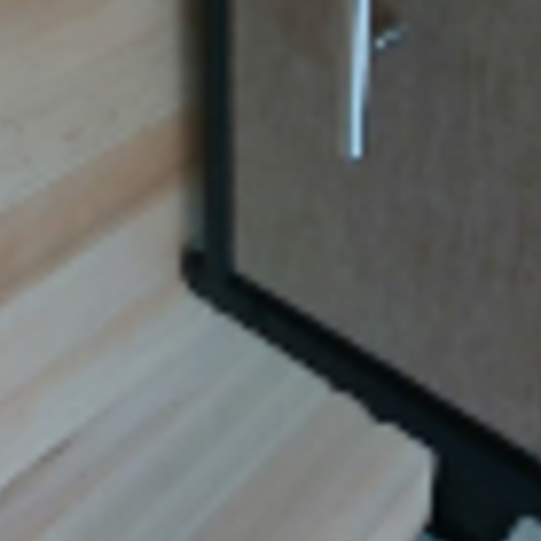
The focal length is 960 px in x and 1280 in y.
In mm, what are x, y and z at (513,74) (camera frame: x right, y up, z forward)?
(104, 63, 424)

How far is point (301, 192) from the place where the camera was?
1.672 ft

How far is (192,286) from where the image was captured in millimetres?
567

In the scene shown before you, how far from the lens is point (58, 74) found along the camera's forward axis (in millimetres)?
464

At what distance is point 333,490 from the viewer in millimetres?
753

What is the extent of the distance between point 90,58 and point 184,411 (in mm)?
187

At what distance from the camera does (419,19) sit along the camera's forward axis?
0.447 meters

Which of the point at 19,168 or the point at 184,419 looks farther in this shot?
the point at 184,419

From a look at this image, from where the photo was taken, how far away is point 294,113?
501 millimetres

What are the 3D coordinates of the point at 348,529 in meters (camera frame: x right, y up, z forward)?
(0.063, -0.157, 0.784)

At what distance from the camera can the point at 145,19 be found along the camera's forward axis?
1.643 feet

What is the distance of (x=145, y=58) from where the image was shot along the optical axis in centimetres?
50.6

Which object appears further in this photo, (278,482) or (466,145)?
(278,482)

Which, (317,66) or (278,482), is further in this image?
(278,482)

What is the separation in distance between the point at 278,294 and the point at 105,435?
114 millimetres

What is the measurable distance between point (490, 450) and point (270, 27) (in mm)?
192

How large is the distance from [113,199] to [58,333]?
6.0 cm

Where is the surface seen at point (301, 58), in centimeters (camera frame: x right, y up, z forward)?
(1.6, 8.0, 49.0)

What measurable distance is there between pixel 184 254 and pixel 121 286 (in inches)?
1.92

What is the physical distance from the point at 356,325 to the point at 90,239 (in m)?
0.143

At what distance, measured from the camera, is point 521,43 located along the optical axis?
0.419 metres
